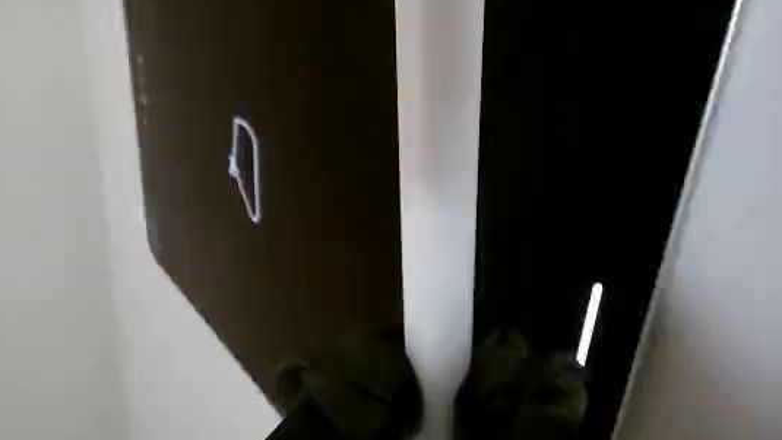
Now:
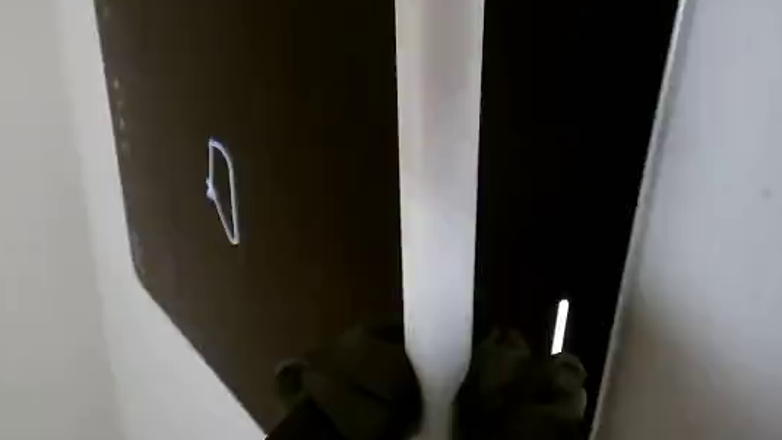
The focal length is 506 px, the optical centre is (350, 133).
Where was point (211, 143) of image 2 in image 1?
[235, 120]
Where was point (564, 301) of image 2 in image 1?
[598, 287]
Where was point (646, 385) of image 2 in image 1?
[673, 376]
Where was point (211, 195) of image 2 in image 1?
[233, 171]
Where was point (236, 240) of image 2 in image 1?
[257, 217]
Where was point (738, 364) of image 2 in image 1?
[771, 358]
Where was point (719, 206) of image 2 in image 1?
[764, 197]
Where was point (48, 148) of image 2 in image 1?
[65, 122]
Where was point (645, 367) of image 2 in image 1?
[673, 358]
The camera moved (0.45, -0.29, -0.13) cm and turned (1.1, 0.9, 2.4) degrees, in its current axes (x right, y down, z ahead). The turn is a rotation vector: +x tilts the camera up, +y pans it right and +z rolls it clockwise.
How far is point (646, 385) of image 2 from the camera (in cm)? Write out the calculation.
Match in image 1: (673, 376)
Lens distortion: small
Without the rotation = (673, 376) rotated by (-1.1, -0.9, -2.4) degrees = (675, 372)
Parallax in x = 675 - 646 = 29 px
Pixels from centre = 675 - 350 = 325 px
Depth = (focal length × move right - pixels from centre × move ahead) / parallax = (506 × 0.45 - 325 × (-0.13)) / 29 = (227.7 - (-42.25)) / 29 = 269.95 / 29 = 9.3 cm
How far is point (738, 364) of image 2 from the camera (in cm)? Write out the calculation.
Match in image 1: (771, 358)
Lens distortion: small
Without the rotation = (771, 358) rotated by (-1.1, -0.9, -2.4) degrees = (770, 349)
Parallax in x = 770 - 738 = 32 px
Pixels from centre = 770 - 350 = 420 px
Depth = (focal length × move right - pixels from centre × move ahead) / parallax = (506 × 0.45 - 420 × (-0.13)) / 32 = (227.7 - (-54.6)) / 32 = 282.3 / 32 = 8.8 cm
